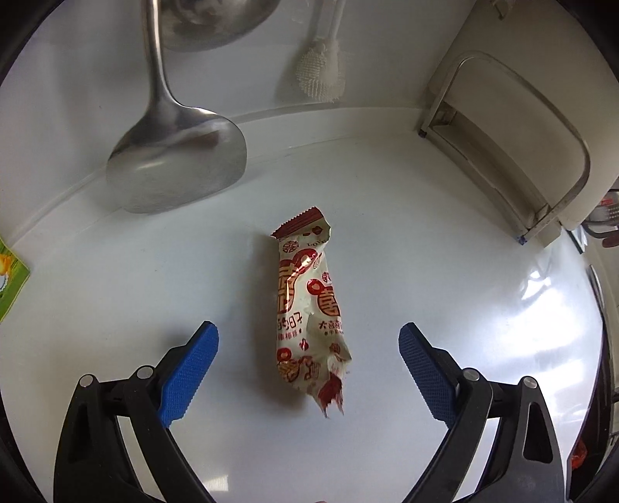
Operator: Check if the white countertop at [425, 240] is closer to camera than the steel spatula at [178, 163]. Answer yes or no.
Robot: No
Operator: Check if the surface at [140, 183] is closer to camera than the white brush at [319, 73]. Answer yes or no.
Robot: Yes
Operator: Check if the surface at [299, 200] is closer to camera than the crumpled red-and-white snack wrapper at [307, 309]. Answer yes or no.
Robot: No
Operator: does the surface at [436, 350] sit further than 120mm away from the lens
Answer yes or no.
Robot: No
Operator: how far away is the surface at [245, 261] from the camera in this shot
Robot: Looks like 160mm.
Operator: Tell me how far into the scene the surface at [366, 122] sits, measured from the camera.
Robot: 242mm.
